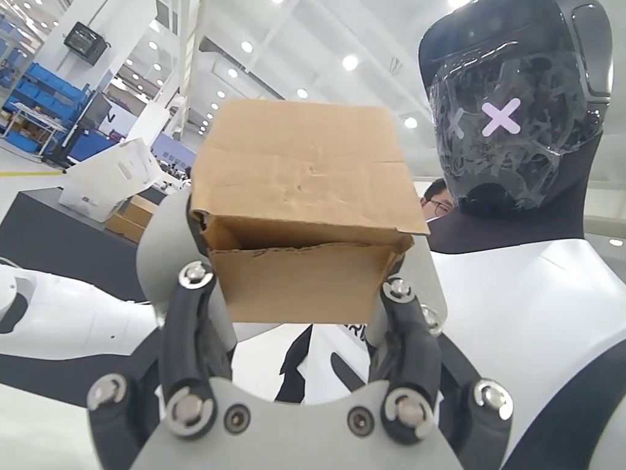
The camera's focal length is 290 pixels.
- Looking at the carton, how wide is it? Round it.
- It measures about 8 cm.
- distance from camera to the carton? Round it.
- Roughly 11 cm from the viewpoint.
